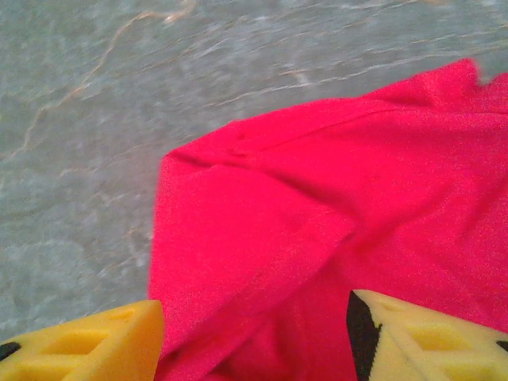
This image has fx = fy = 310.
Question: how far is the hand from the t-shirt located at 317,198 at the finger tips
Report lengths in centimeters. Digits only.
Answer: 9.7

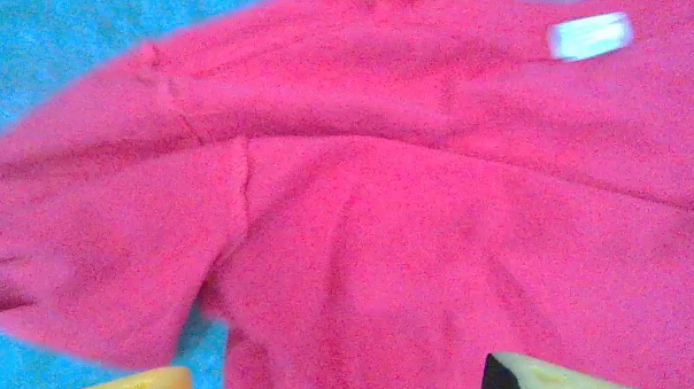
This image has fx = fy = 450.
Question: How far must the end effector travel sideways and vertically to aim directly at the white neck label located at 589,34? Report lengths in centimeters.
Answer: right 12.1 / up 5.4

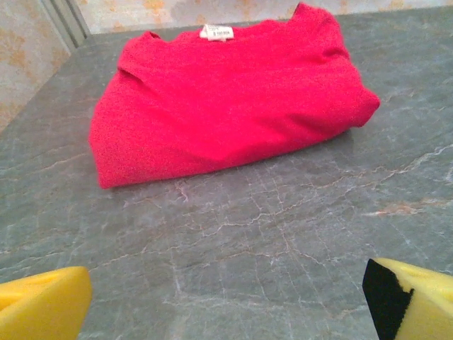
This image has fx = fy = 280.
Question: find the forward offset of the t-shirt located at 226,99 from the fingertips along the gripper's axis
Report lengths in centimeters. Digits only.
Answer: 15.5

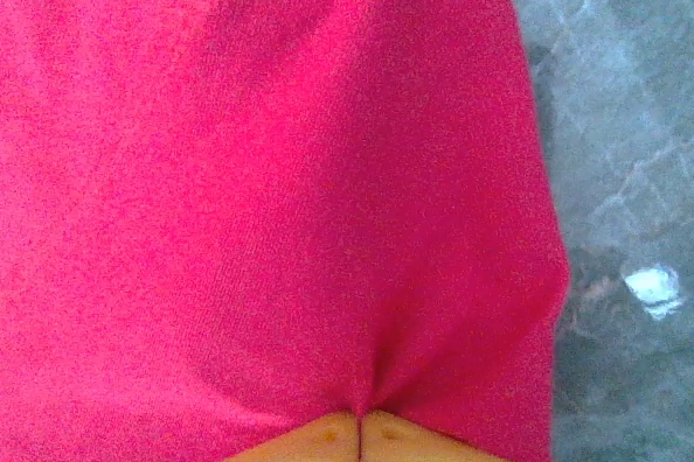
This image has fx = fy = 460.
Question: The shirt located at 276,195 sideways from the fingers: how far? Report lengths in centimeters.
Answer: left 1.5

